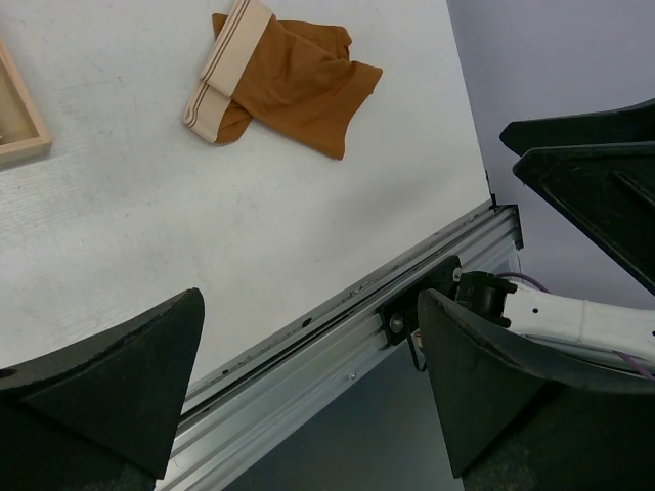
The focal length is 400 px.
Tell me the gap between the fingertips and the brown fabric @ (x=305, y=92). (Unit: centimeters)
Answer:
The Euclidean distance from the gripper fingertips to the brown fabric @ (x=305, y=92) is 40.0 centimeters.
